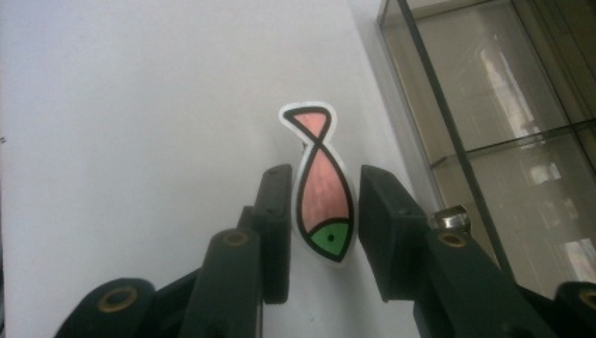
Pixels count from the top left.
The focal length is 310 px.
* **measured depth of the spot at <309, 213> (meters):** 0.087
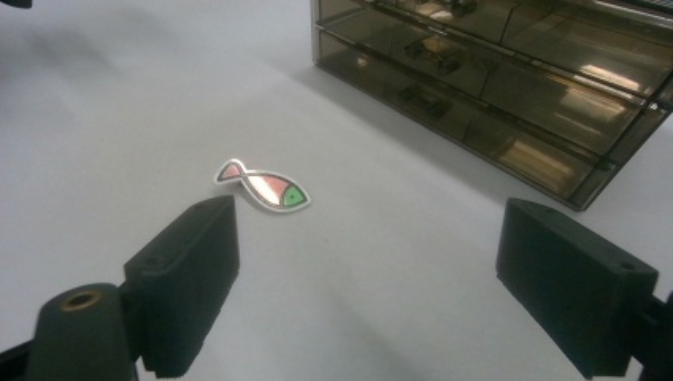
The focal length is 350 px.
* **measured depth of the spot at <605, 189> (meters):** 0.217
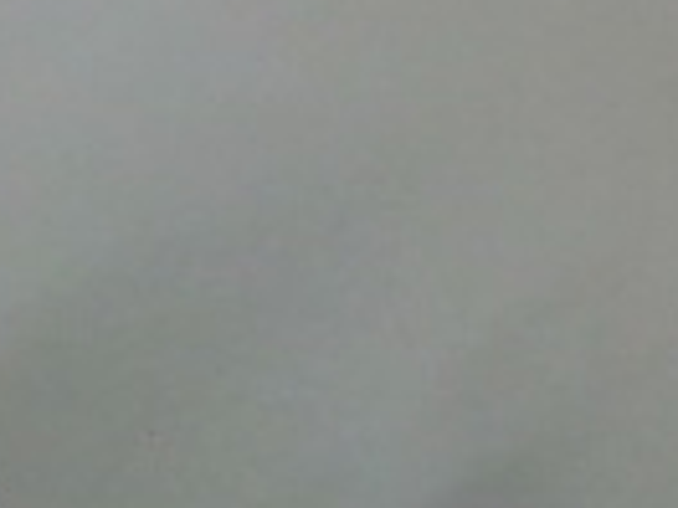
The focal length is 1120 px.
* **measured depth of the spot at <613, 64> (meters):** 0.206
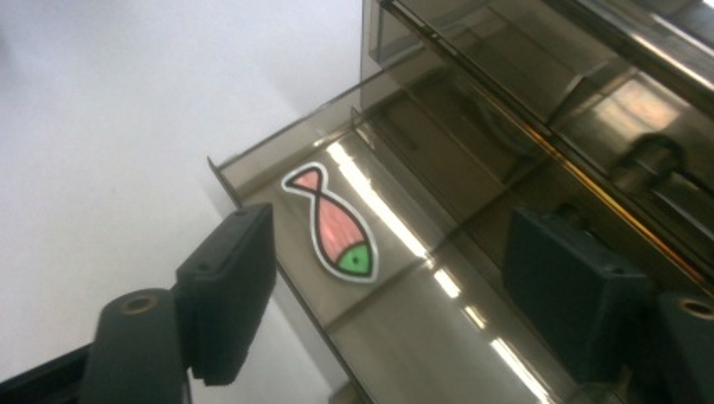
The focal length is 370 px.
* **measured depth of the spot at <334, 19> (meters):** 0.222
